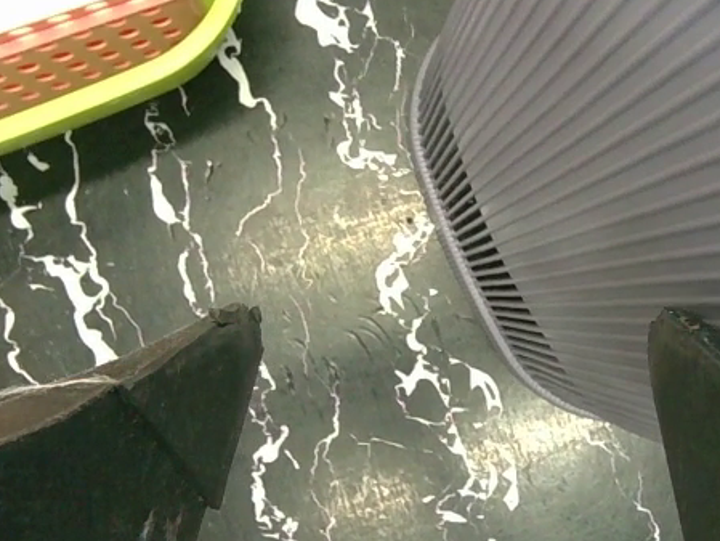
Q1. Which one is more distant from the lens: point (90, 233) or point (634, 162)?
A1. Point (90, 233)

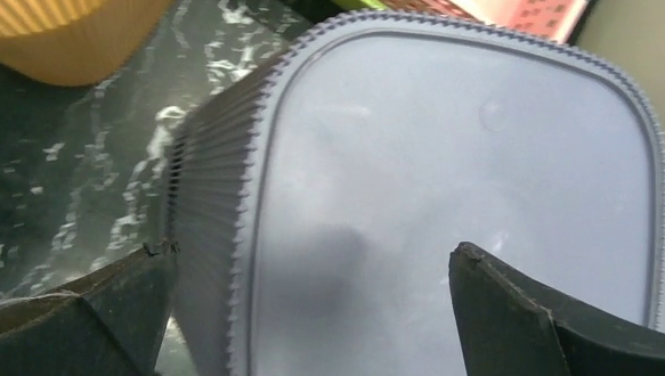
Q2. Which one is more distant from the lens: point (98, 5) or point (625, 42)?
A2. Point (625, 42)

